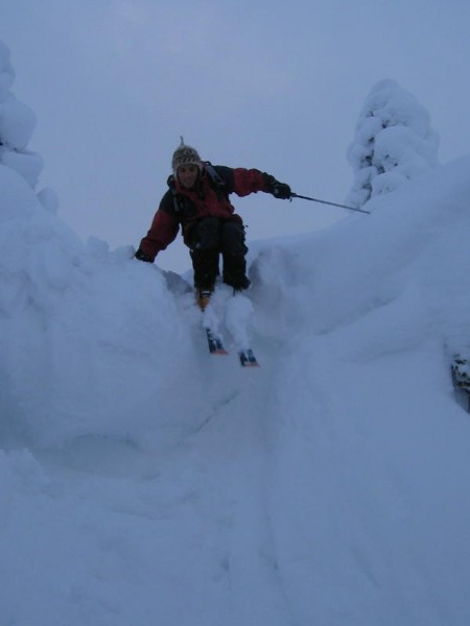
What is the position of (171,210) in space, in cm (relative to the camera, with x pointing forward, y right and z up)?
(534, -69, 112)

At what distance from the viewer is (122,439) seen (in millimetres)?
3613

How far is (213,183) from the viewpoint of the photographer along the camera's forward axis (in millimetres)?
5277

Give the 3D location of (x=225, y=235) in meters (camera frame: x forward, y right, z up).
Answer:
(4.90, -0.10, 0.78)

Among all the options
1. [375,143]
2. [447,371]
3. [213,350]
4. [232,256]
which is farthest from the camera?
[375,143]

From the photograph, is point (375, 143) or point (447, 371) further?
point (375, 143)

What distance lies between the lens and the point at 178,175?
518 centimetres

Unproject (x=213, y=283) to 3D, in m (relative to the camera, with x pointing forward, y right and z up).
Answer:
(4.85, -0.21, 0.29)

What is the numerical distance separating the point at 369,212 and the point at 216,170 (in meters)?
1.80

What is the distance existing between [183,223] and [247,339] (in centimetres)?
181

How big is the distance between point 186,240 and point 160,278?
35.2 inches

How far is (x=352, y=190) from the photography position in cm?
1820

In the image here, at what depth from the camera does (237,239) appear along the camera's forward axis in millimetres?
4859

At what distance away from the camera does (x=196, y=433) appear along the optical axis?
3861 mm

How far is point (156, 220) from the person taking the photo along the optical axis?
17.5 ft

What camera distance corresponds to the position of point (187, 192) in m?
5.21

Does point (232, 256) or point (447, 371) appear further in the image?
point (232, 256)

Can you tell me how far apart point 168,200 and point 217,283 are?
1117 millimetres

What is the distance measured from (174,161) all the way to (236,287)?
1581mm

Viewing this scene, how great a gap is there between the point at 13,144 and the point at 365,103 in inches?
481

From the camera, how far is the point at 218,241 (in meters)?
4.91

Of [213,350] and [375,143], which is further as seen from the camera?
[375,143]

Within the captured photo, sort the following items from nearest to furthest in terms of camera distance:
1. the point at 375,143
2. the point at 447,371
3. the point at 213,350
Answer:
the point at 447,371 < the point at 213,350 < the point at 375,143
